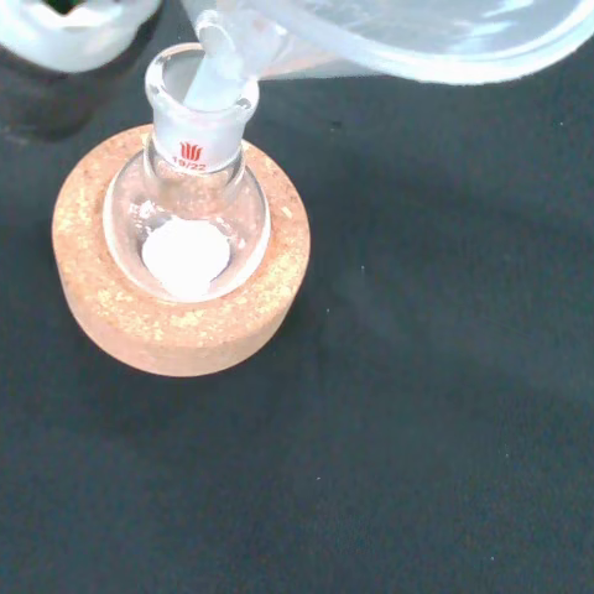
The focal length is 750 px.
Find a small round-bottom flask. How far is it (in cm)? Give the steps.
Pixel: (187, 219)
Endpoints: (134, 156), (265, 199)
Size in pixels = √((265 - 134)² + (199 - 156)²) = 138 px
True size ≈ 4.1 cm
Distance = focal length · true size / size in pixels = 750 · 4.1 / 138 = 22.3 cm
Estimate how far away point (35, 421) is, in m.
0.232
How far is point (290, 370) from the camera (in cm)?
25.5
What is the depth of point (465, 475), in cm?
25.3
